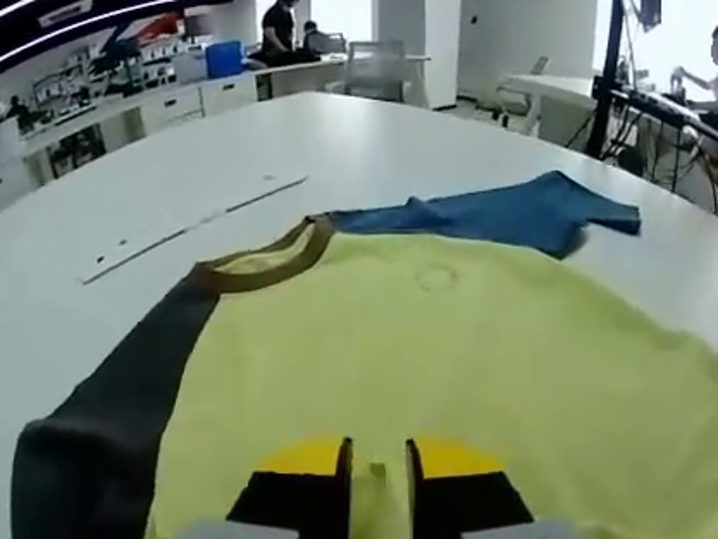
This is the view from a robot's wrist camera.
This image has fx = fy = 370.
The surface at (x=231, y=464) has a depth from the camera of 16 cm.
From the lens, the grey sleeve @ (x=92, y=467) is about 13 cm away.
A straight line from the collar @ (x=264, y=262) to the grey sleeve @ (x=92, y=467) would be 20 cm long.
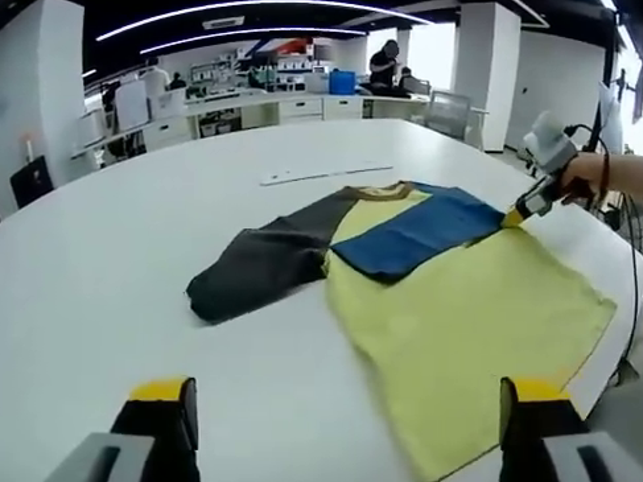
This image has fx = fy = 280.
The blue sleeve @ (x=419, y=231) has a depth from the camera of 37 cm.
From the lens, the brown collar @ (x=383, y=193) is about 47 cm away.
A straight line from the surface at (x=382, y=185) to the brown collar @ (x=383, y=193) would be 5 cm long.
